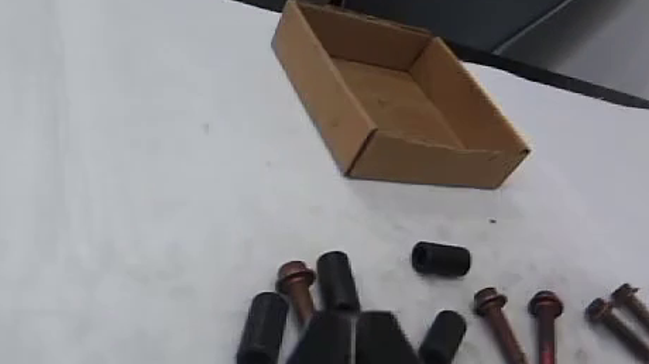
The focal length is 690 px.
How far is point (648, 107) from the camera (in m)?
0.899
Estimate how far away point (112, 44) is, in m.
0.428
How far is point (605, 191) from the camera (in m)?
0.625
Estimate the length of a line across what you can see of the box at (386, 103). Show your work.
Actual size: about 17.6 cm
Edge pixels: (290, 81), (519, 134)
Size in the image = sqrt((519 - 290)^2 + (134 - 81)^2) = 235 px
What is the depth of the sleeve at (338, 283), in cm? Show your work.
Actual size: about 1.8 cm
Edge pixels: (319, 288), (355, 280)
Size in the image = sqrt((355 - 319)^2 + (288 - 280)^2) = 37 px
Depth = focal length * actual size / size in the image = 690 * 1.8 / 37 = 33.6 cm
